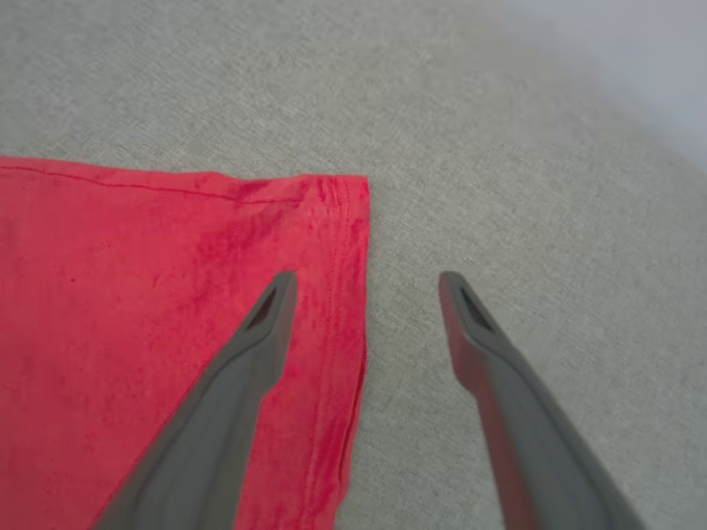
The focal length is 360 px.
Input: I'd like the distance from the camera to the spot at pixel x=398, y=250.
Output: 193 millimeters
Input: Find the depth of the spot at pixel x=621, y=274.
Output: 217 millimeters
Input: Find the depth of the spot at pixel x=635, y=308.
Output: 214 millimeters
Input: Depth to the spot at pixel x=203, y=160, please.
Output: 185 millimeters
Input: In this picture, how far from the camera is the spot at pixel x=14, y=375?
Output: 159 millimeters
